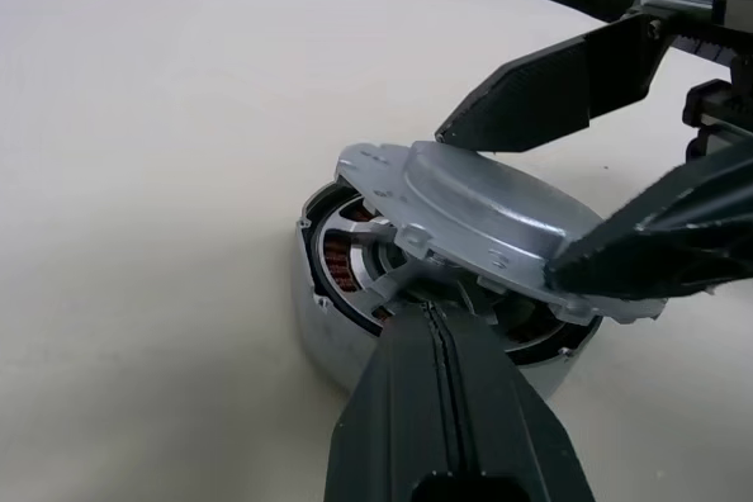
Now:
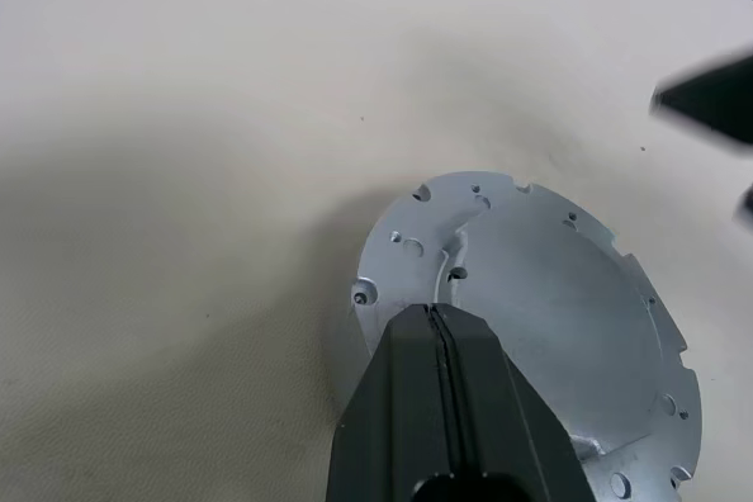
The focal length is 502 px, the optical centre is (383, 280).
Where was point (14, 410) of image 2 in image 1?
[80, 323]
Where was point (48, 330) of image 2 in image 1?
[108, 283]
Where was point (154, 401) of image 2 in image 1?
[174, 322]
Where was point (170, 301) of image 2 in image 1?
[192, 268]
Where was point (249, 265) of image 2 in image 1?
[252, 249]
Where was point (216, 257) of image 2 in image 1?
[228, 245]
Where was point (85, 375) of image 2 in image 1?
[129, 307]
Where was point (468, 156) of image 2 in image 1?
hidden
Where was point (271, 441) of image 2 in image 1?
[261, 348]
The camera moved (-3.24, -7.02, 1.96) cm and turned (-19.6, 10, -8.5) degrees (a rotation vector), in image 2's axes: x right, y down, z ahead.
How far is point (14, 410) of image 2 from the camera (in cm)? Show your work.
Match in image 1: (80, 323)
Lens distortion: small
Corrected for the turn = (80, 323) rotated by (19.6, -10, 8.5) degrees = (-65, 79)
Parallax in y = 79 - 410 = -331 px
Pixels from centre = 79 - 280 = -201 px
Depth = (focal length × move down - pixels from centre × move ahead) / parallax = (502 × (-7.02) - (-201) × 1.96) / (-331) = (-3524.04 - (-393.96)) / (-331) = -3130.08 / (-331) = 9.5 cm
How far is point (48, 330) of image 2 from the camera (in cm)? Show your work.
Match in image 1: (108, 283)
Lens distortion: small
Corrected for the turn = (108, 283) rotated by (19.6, -10, 8.5) degrees = (-32, 34)
Parallax in y = 34 - 330 = -296 px
Pixels from centre = 34 - 280 = -246 px
Depth = (focal length × move down - pixels from centre × move ahead) / parallax = (502 × (-7.02) - (-246) × 1.96) / (-296) = (-3524.04 - (-482.16)) / (-296) = -3041.88 / (-296) = 10.3 cm
